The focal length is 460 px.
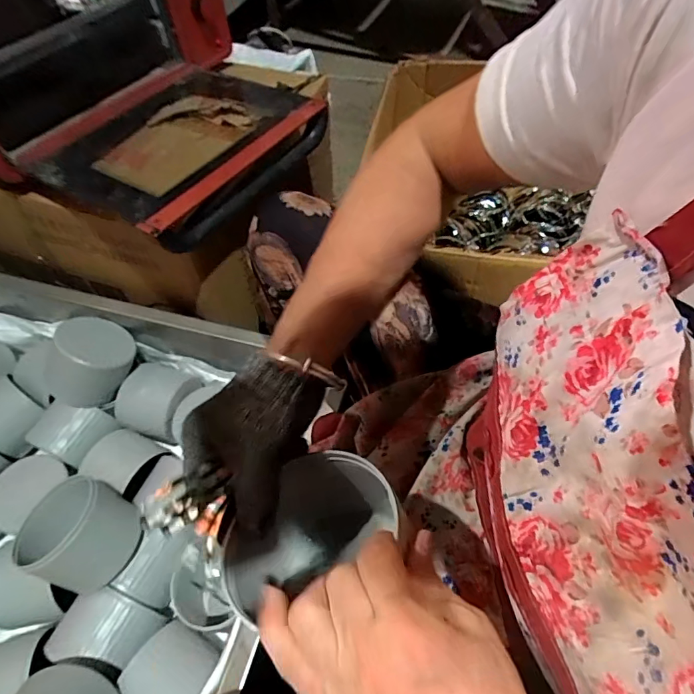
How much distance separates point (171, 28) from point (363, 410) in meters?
0.728

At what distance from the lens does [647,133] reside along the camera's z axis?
177mm

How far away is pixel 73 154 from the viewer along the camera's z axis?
62.3 centimetres

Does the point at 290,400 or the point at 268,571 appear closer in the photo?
the point at 290,400

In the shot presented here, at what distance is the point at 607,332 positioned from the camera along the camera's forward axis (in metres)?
0.195

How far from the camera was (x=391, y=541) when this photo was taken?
0.748 feet

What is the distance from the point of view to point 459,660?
0.609 ft

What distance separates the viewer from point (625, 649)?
190 mm

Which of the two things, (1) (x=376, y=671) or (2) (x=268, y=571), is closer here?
(1) (x=376, y=671)

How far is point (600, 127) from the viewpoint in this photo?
21.4 centimetres

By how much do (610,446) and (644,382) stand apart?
0.090 ft

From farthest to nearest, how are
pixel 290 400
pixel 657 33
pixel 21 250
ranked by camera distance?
pixel 21 250
pixel 290 400
pixel 657 33

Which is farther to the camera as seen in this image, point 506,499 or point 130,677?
point 130,677

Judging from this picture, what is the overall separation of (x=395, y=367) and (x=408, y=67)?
62.0 cm

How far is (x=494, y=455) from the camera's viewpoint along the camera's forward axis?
27.3 centimetres

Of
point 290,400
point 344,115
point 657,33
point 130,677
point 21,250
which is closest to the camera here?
point 657,33

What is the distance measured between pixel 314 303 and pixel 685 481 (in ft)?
0.712

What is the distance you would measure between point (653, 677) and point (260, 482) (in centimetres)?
20.0

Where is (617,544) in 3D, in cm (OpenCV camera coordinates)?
(10.7, 7.8, 18.3)

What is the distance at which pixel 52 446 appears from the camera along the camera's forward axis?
24.81 inches

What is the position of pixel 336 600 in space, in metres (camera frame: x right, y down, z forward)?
(-0.005, 0.118, 0.216)

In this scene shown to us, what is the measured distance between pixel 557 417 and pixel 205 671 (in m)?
0.468

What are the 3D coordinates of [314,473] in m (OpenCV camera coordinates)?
(-0.024, 0.092, 0.338)
